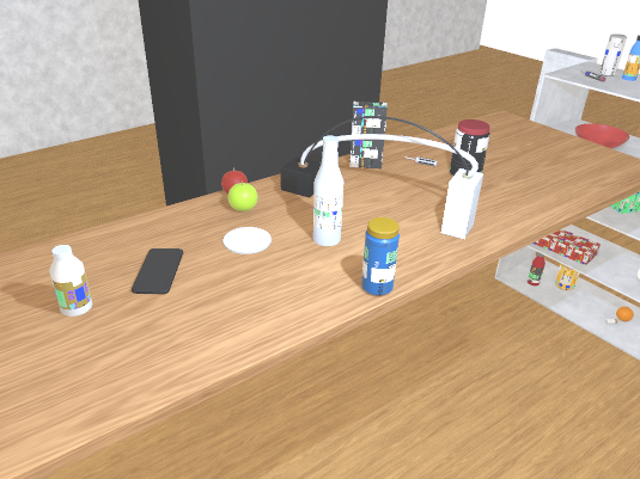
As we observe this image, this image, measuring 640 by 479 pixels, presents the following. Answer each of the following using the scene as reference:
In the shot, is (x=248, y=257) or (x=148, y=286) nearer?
(x=148, y=286)

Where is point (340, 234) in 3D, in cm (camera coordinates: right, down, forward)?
(4.3, -1.0, 121.3)

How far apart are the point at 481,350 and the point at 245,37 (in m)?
1.434

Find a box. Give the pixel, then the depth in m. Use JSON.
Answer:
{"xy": [367, 149], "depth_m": 1.510}

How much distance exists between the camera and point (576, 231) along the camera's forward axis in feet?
7.889

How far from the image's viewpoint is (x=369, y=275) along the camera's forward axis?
1041mm

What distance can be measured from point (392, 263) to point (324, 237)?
0.210 m

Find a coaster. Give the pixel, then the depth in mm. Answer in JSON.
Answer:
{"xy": [247, 240], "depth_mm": 1207}

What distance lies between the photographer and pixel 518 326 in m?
2.221

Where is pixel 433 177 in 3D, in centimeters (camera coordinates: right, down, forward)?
(29.8, -16.4, 150.0)

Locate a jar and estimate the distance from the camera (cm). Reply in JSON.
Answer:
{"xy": [379, 256], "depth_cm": 101.0}

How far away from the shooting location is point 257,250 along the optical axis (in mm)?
1176

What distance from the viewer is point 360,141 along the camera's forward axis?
4.917 ft

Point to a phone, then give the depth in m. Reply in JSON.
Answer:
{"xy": [158, 271], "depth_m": 1.095}

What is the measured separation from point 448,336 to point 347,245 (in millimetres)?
1103

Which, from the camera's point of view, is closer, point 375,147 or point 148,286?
point 148,286

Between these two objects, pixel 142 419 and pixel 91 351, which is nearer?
pixel 142 419

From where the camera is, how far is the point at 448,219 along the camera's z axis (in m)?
1.235

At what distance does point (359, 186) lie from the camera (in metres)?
1.443

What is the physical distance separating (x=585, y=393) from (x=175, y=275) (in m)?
1.518

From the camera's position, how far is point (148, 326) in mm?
972
